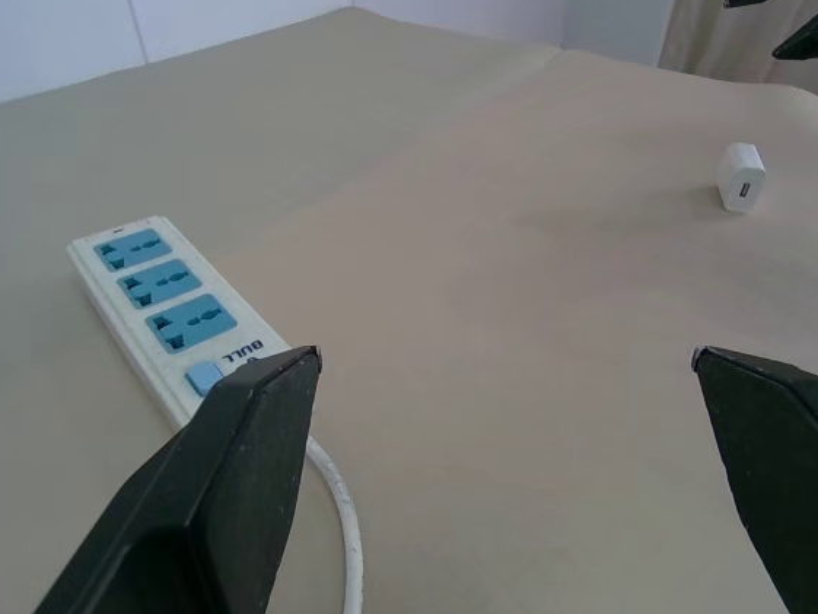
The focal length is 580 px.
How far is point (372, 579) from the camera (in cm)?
21.4
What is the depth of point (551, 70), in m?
0.721
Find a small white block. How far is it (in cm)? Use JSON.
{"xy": [741, 175], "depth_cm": 43.2}
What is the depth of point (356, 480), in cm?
24.7
